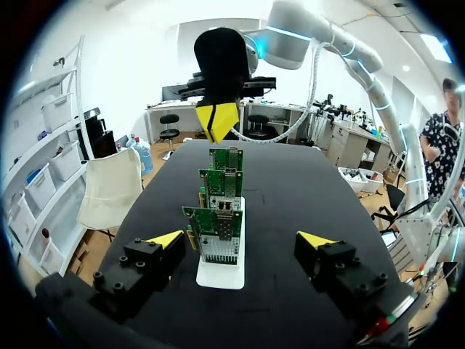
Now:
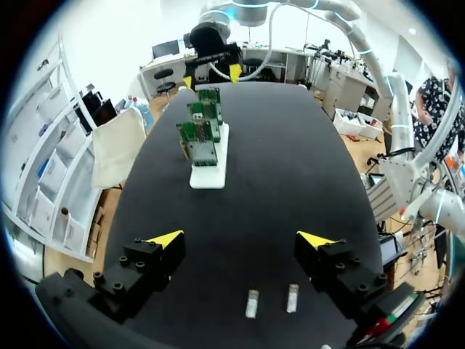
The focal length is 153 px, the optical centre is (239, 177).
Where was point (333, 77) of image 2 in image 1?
[336, 134]
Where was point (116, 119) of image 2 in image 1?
[114, 156]
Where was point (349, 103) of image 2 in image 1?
[350, 160]
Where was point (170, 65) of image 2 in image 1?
[177, 111]
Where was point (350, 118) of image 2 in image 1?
[352, 176]
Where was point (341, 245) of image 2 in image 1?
on the gripper
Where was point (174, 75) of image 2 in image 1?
[179, 122]
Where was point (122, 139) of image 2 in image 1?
[116, 180]
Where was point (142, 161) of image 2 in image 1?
[132, 226]
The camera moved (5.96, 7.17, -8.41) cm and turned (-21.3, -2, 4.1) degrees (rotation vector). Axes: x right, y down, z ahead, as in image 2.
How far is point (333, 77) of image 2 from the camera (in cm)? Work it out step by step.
Same point in image 1: (336, 134)
Lens distortion: too large to triangulate
Estimated depth: about 141.5 cm
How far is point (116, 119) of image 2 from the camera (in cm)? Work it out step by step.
Same point in image 1: (114, 156)
Lens distortion: too large to triangulate
Estimated depth: about 84.1 cm
